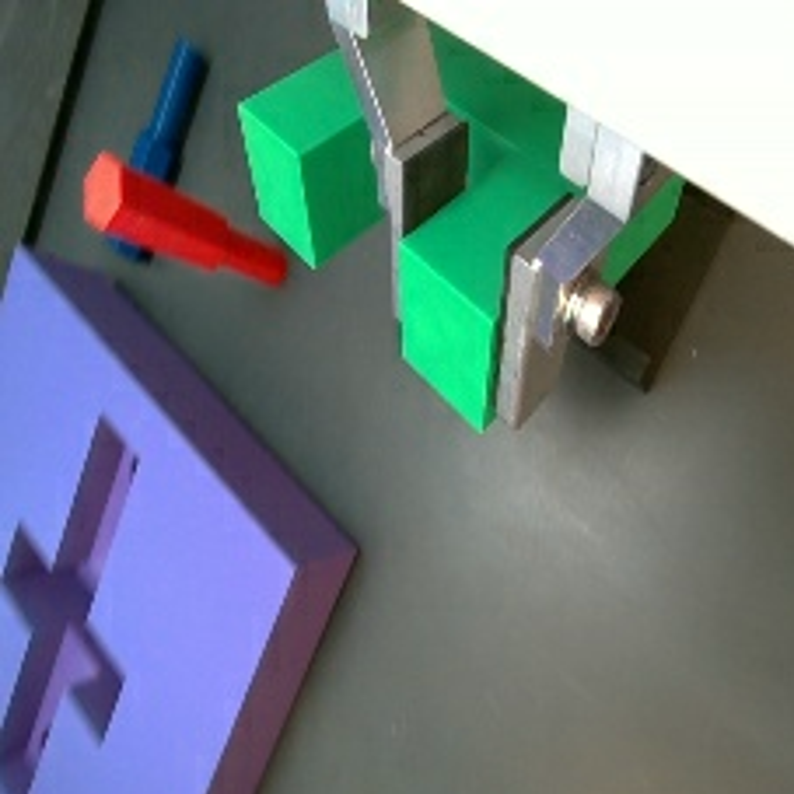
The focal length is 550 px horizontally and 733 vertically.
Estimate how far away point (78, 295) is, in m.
0.302
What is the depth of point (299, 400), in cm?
29.4
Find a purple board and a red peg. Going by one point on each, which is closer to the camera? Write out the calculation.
Purple board: at (169, 592), depth ≈ 25.9 cm
Red peg: at (120, 201), depth ≈ 20.5 cm
Comparison: 20.5 < 25.9
Closer: red peg
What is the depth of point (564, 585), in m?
0.238
